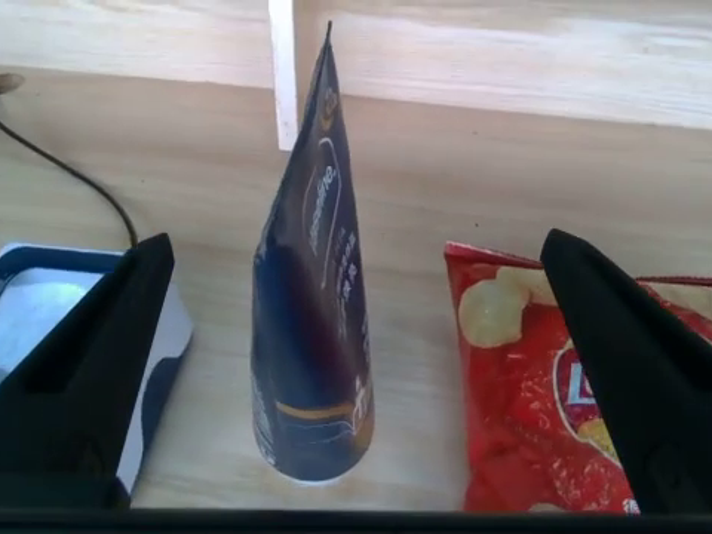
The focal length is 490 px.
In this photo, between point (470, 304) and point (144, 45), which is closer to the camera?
point (470, 304)

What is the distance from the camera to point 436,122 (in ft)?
1.436

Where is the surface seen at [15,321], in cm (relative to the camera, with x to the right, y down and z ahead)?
(-15.7, 2.5, 21.3)

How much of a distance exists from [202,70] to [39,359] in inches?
18.01

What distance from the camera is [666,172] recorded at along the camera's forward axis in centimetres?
40.1

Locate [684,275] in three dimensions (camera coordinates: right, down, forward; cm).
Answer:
(21.6, 0.5, 33.2)

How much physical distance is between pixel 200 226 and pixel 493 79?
0.283 m

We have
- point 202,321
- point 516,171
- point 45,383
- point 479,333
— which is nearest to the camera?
point 45,383

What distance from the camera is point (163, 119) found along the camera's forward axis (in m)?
0.434

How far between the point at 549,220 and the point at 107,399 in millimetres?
342

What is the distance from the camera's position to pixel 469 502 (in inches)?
8.44

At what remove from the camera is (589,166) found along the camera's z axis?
0.404m

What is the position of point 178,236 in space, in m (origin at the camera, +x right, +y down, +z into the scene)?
(-0.127, -0.022, 0.339)

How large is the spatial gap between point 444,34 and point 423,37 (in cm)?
1.7

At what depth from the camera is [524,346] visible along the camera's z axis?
218mm

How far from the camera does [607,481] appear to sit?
0.578 ft

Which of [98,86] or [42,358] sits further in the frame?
[98,86]

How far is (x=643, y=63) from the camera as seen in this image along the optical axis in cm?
40.5

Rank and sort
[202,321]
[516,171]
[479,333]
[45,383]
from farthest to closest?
[516,171] > [202,321] > [479,333] > [45,383]

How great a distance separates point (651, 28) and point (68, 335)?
455 millimetres

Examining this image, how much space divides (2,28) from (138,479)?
489 millimetres

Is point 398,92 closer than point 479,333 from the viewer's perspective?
No

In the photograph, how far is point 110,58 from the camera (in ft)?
1.553
